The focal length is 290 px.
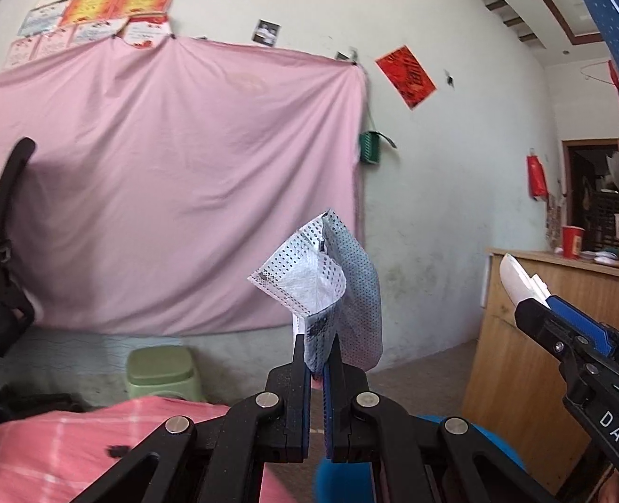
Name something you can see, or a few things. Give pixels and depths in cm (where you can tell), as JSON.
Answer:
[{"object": "pink-checked desk", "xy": [76, 460]}, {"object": "crumpled face mask", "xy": [329, 299], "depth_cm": 9.5}, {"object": "green stool", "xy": [163, 369], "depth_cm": 75.4}]

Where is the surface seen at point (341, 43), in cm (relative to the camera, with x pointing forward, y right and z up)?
(113.0, 14.8, 101.2)

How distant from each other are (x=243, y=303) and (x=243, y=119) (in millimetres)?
677

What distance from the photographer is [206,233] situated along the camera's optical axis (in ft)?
3.117

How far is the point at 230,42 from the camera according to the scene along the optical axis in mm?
931

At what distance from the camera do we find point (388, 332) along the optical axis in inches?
54.35

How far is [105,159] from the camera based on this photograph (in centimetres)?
78.1

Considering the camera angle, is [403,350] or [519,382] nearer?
[519,382]

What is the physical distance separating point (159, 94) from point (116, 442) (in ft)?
3.452

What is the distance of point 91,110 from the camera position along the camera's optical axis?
72.6cm

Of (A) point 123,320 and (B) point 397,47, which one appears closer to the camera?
(A) point 123,320

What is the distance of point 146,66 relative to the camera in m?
0.790

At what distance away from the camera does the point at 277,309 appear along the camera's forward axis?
109.2cm

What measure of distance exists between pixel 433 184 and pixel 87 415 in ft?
5.271

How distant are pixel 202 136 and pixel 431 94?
1269 millimetres

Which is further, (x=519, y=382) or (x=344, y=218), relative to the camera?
(x=344, y=218)

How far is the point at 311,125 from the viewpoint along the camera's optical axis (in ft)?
3.498

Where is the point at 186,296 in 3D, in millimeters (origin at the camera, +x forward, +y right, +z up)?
(938, -432, -154)
